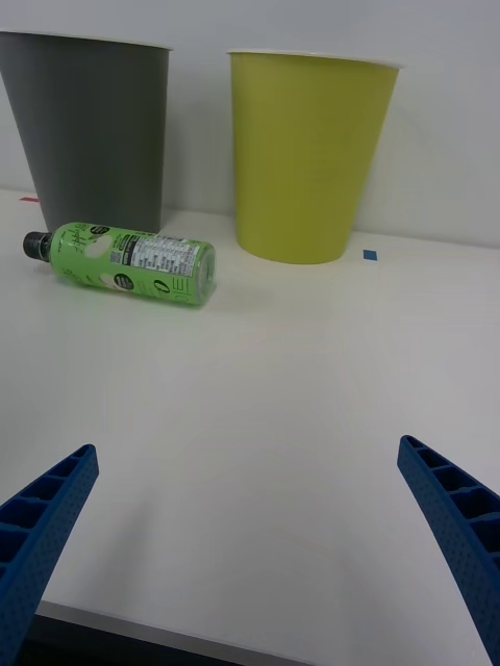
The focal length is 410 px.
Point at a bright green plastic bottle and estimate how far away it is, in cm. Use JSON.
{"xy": [126, 262], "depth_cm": 39.3}
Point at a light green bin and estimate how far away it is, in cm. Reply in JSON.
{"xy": [306, 157], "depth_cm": 45.2}
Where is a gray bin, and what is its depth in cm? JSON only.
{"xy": [89, 130], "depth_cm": 45.2}
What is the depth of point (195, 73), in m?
0.589
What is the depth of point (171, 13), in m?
0.555
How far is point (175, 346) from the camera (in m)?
0.358
